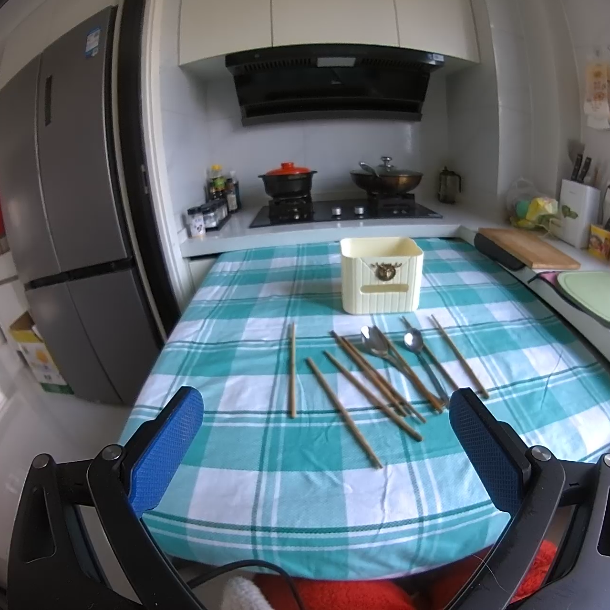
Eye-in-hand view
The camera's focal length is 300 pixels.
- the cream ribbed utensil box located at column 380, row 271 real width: 16.0 cm.
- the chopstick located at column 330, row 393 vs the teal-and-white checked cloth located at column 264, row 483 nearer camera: The teal-and-white checked cloth.
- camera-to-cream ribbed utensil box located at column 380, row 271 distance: 55.7 cm.
